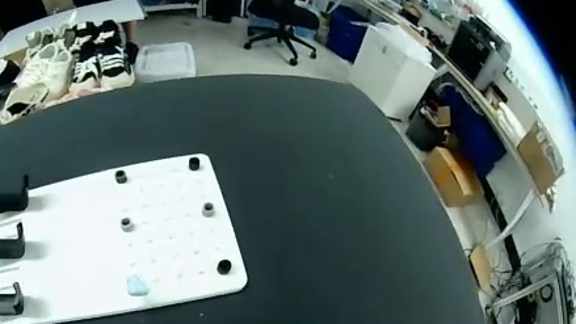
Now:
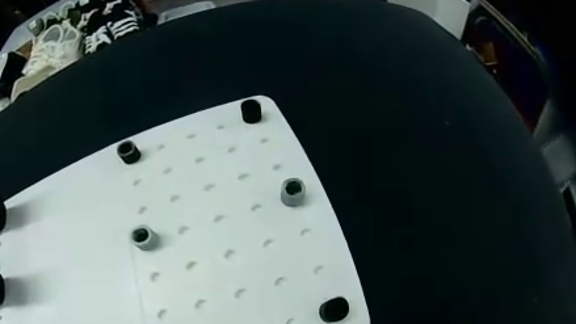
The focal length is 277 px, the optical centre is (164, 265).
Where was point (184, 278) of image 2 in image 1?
[146, 247]
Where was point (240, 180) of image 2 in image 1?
[181, 201]
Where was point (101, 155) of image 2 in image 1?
[102, 175]
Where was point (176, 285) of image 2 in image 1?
[141, 250]
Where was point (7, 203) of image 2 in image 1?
[30, 193]
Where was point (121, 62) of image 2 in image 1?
[117, 110]
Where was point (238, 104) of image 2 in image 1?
[187, 158]
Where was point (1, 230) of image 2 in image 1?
[23, 210]
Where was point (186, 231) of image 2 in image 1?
[149, 223]
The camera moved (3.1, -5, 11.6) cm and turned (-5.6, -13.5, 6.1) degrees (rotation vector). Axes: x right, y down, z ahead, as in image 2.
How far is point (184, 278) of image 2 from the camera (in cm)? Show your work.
Match in image 1: (146, 247)
Lens distortion: small
Corrected for the turn = (146, 247) rotated by (5.6, 13.5, -6.1) degrees = (209, 218)
Parallax in y = 218 − 278 = -60 px
Pixels from centre = 218 − 265 = -47 px
Depth = (focal length × move down − pixels from centre × move ahead) / parallax = (277 × (-5) − (-47) × 11.6) / (-60) = (-1385 − (-545.2)) / (-60) = -839.8 / (-60) = 14.0 cm
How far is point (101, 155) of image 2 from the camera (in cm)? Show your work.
Match in image 1: (102, 175)
Lens distortion: too large to triangulate
Estimated depth ≈ 17.7 cm
